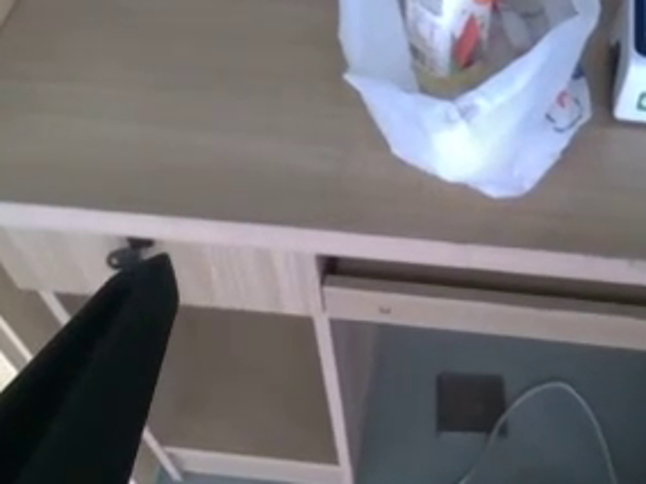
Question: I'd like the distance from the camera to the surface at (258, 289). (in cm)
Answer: about 63.6 cm

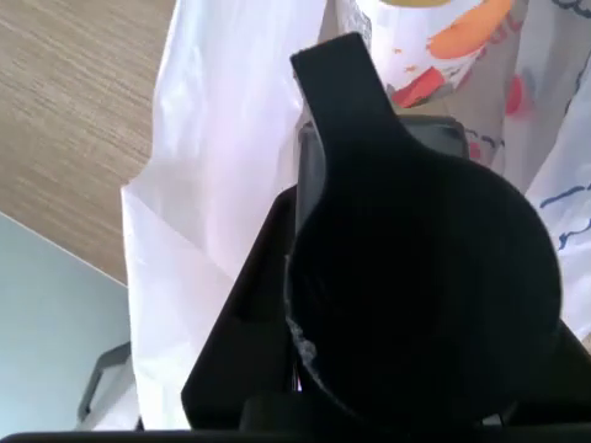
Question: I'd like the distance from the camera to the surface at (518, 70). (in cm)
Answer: about 19.3 cm

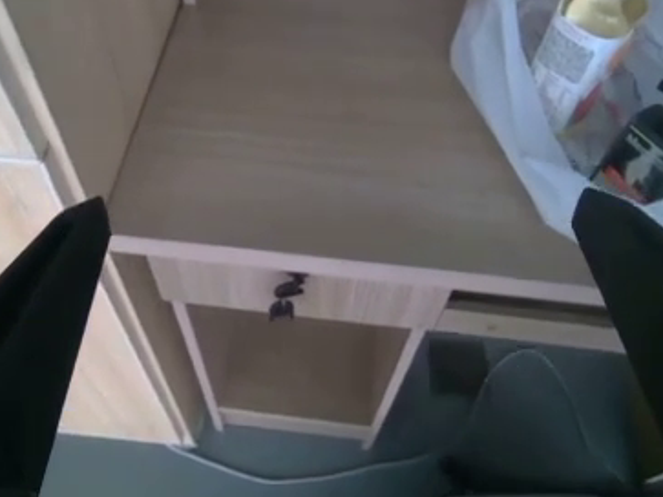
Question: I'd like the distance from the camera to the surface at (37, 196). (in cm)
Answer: about 42.4 cm

